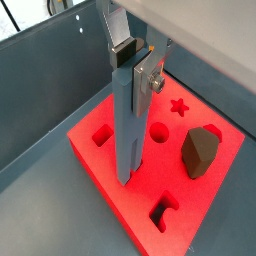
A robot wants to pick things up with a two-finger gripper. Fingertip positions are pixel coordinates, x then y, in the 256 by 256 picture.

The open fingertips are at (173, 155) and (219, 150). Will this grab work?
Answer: Yes

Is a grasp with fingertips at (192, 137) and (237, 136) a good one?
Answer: No

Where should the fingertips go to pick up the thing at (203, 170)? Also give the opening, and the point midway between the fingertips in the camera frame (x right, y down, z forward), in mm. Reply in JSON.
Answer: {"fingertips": [[177, 138], [216, 171]], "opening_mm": 65, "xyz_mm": [108, 30, 238]}

